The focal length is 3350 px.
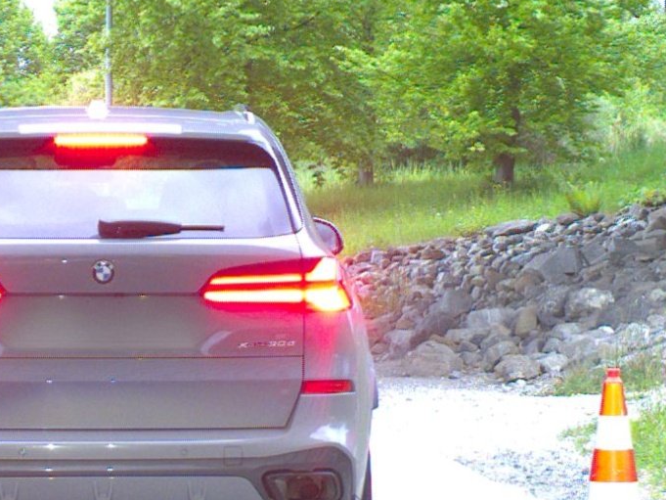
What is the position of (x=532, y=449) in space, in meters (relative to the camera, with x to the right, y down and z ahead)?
(1.18, 1.18, 19.91)

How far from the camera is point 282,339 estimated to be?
37.2 ft

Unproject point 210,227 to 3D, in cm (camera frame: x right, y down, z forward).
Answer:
(-43, -8, 1174)

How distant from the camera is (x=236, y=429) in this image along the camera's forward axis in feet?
37.0

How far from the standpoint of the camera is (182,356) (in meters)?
11.3

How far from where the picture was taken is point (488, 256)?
131 ft

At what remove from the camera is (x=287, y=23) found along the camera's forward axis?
52.4 meters

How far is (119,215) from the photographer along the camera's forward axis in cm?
1156

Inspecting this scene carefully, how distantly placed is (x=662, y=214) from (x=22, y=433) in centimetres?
3218

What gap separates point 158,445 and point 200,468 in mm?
162

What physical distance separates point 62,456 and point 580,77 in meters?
38.6

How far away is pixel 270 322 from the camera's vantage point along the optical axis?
37.2 feet

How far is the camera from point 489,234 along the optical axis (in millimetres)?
43122

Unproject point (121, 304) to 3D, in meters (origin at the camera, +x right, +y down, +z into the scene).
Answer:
(-0.71, 0.18, 11.25)

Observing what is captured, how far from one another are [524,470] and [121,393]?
24.2 ft

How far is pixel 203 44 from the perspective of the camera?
51082mm

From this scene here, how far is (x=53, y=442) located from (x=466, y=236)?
31.4 meters

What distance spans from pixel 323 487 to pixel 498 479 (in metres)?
5.68
